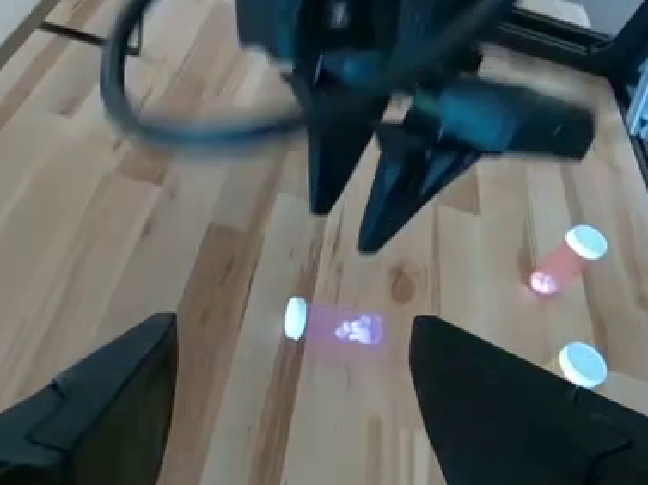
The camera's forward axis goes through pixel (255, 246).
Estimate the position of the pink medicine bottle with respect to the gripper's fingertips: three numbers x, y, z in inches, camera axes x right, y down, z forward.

(8.9, -0.7, 11.3)

